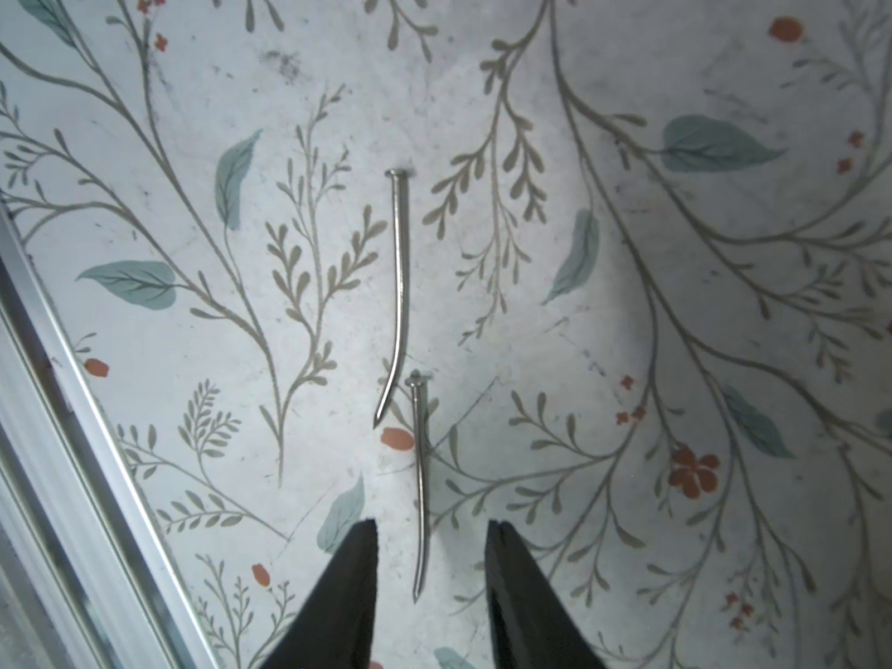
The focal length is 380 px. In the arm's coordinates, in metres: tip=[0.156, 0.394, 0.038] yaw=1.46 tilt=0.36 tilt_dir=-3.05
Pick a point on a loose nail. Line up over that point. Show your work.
Loose nail: at (422, 491)
Spot straight below the gripper: (445, 484)
Error right in the image ≈ -0.008 m
Error up in the image ≈ -0.002 m
Image right, in the arm's axes = (cos(yaw), sin(yaw)) = (cos(1.46), sin(1.46)) = (0.111, 0.994)
Image up, in the arm's axes = (-sin(yaw), cos(yaw)) = (-0.994, 0.111)
Move = error right × image right + error up × image up = -0.008 × (0.111, 0.994) + (-0.002) × (-0.994, 0.111) = (0.001, -0.008) m
Goal = tip + move = (0.156, 0.394) + (0.001, -0.008) = (0.157, 0.386) m
Length of the move = √(0.001² + (-0.008)²) = 0.008 m
Already lined up (within 0.02 m)? 0.008 < 0.02, so yes
